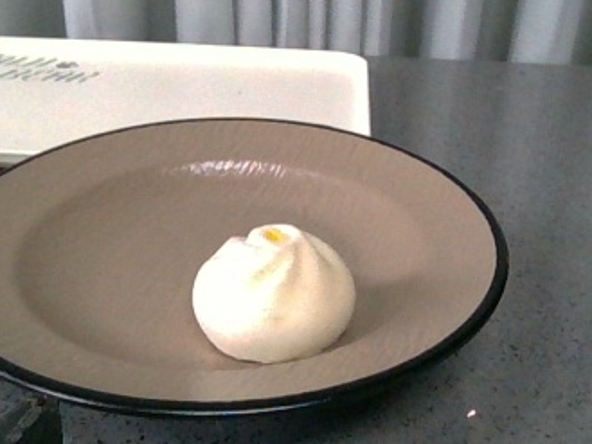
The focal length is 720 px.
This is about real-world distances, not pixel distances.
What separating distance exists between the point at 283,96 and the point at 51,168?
28.4cm

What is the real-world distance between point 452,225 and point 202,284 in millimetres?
113

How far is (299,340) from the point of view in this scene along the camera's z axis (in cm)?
23.8

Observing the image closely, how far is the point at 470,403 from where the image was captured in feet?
0.892

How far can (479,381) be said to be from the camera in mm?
283

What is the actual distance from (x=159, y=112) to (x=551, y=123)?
1.000ft

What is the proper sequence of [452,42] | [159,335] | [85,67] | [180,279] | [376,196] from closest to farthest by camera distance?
1. [159,335]
2. [180,279]
3. [376,196]
4. [85,67]
5. [452,42]

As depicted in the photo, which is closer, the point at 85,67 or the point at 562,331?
the point at 562,331

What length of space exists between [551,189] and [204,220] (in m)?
0.229

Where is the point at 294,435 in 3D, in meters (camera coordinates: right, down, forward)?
(-0.001, 0.077, 0.253)

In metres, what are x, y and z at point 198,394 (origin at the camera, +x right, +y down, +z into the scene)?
(-0.028, 0.050, 0.203)

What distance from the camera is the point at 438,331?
0.233m

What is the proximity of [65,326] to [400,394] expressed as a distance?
0.132m

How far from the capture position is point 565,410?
270 mm

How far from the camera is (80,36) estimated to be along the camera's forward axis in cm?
73.0

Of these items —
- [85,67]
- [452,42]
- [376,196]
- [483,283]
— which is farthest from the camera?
[452,42]

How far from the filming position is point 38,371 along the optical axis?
8.12 inches

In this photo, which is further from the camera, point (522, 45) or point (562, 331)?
point (522, 45)

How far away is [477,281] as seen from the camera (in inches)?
10.29

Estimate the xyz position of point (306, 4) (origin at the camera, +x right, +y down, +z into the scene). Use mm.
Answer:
(10, -211, 707)

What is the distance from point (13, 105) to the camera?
0.560 metres

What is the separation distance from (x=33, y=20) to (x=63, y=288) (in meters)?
0.538

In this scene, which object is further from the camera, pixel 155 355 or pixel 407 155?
pixel 407 155
